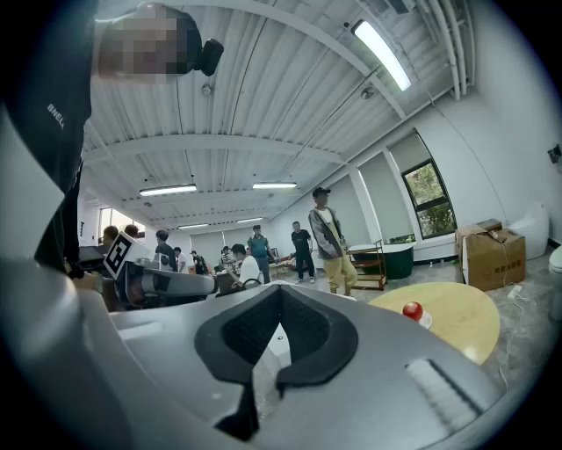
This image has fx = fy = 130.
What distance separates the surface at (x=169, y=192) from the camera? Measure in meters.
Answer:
~2.148 m
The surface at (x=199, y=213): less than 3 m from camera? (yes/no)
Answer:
No
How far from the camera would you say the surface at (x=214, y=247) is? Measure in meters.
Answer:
~5.414 m
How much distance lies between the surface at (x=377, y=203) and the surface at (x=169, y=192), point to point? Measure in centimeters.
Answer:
~453.2 cm
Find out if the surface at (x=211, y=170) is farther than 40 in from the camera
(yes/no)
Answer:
Yes
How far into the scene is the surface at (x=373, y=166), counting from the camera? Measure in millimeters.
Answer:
~2654 mm
